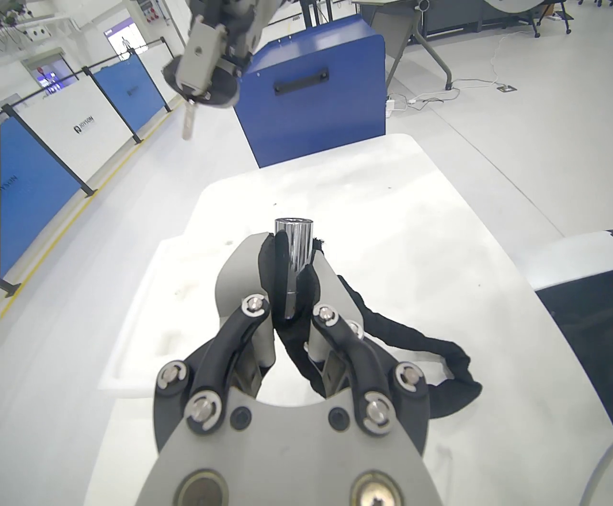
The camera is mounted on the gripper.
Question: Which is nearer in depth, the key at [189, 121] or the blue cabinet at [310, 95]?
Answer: Looking at the key at [189, 121] and the blue cabinet at [310, 95], what sits nearer the lens is the key.

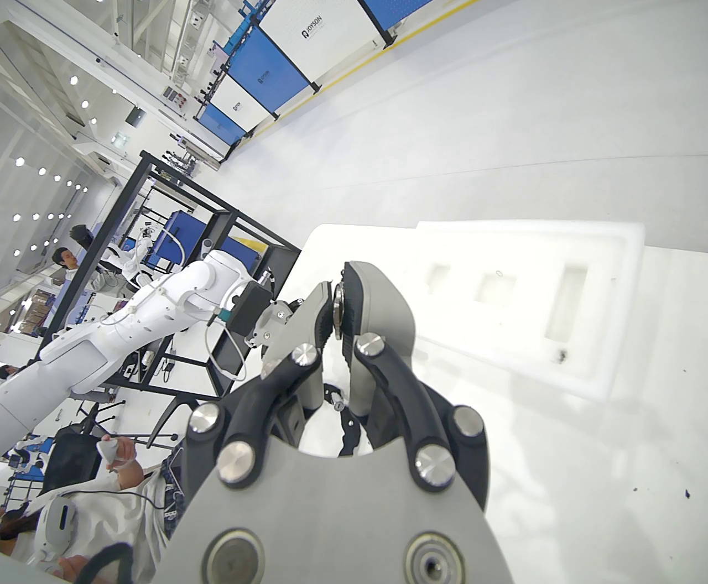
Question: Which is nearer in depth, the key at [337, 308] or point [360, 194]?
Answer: Looking at the key at [337, 308] and point [360, 194], what sits nearer the lens is the key at [337, 308].

